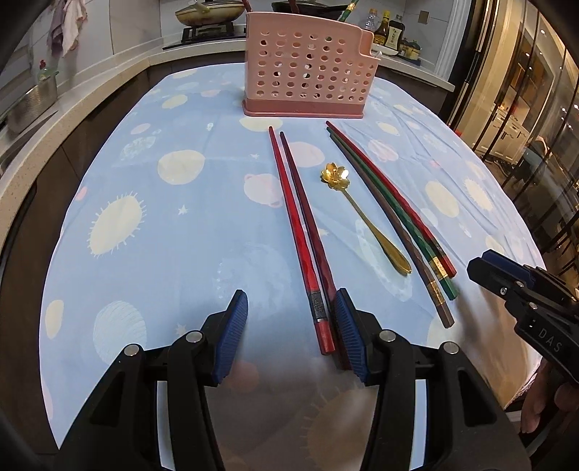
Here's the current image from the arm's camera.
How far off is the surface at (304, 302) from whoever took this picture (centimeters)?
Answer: 13.5 centimeters.
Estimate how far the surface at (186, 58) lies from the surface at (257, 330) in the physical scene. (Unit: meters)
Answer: I get 0.831 meters.
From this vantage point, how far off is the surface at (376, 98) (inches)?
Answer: Estimated at 15.0 inches.
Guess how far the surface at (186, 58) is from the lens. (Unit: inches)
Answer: 20.2 inches.
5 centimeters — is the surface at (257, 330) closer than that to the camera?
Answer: no
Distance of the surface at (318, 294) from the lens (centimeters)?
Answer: Looks like 13.5 centimeters.
